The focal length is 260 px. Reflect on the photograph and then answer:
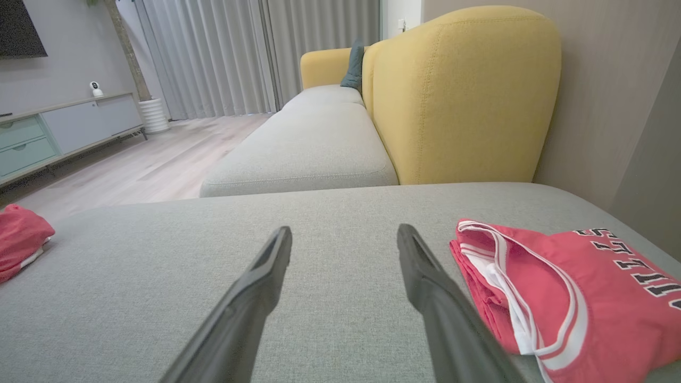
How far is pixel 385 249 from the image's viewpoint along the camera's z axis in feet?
1.103

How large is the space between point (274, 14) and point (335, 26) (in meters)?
0.765

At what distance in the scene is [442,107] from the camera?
0.550m

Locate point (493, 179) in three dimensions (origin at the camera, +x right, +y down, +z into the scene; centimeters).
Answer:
(36.6, -8.1, 62.2)

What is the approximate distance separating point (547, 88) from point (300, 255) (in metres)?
0.599

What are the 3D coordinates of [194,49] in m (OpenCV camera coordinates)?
(-1.918, -2.154, 3.368)

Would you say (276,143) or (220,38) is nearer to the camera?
(276,143)

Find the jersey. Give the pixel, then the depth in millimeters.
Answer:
[564, 287], 241 millimeters

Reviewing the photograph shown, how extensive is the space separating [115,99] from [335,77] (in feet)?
6.969

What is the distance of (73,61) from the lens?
7.701 feet

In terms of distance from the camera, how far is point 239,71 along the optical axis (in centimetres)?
347.8

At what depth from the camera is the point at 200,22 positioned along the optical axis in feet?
10.551

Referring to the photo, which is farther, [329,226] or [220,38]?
[220,38]

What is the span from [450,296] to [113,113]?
332.1 cm

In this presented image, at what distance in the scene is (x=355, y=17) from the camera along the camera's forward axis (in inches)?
125.14

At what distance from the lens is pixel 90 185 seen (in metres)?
1.746

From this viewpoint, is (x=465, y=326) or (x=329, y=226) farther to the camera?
(x=329, y=226)

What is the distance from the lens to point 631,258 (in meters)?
0.269

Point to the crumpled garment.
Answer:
(18,239)
